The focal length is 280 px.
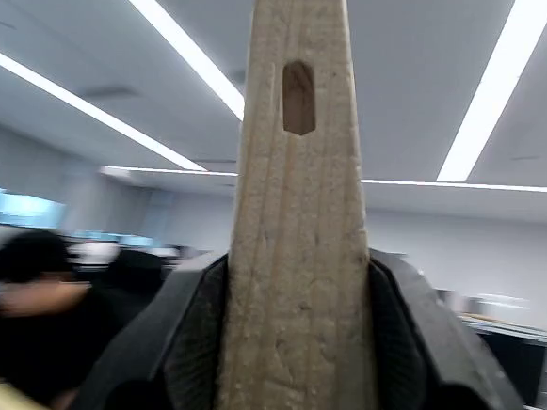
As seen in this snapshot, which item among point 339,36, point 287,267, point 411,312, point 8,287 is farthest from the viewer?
point 8,287

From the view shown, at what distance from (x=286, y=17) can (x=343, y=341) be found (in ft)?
0.355

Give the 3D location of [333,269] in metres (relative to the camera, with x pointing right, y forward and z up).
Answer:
(0.016, 0.075, -0.018)

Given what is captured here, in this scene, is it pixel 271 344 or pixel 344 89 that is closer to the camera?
pixel 271 344

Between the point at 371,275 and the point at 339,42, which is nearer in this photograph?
the point at 371,275

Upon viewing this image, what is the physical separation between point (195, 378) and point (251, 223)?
4.1 cm

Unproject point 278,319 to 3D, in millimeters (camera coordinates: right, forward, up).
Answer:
(1, 72, -30)

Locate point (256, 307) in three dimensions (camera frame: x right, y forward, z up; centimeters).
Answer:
(-0.4, 7.4, -2.7)

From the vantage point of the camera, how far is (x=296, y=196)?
84 millimetres

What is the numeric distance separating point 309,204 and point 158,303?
4.6 centimetres

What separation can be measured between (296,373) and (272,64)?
0.309ft

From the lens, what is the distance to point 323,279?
7.5 cm

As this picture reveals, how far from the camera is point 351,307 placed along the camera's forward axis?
2.80 inches

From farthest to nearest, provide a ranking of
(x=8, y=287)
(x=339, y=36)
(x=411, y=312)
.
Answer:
(x=8, y=287) → (x=339, y=36) → (x=411, y=312)

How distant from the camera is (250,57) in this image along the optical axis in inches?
4.02

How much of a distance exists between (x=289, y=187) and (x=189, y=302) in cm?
4.2

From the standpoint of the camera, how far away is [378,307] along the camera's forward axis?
0.220ft

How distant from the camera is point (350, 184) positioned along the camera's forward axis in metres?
0.083

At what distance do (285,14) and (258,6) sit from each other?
11mm

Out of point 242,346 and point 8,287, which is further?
point 8,287

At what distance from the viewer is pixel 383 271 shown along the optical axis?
0.228 ft

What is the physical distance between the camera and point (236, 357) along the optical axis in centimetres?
7.0

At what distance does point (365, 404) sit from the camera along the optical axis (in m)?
0.063
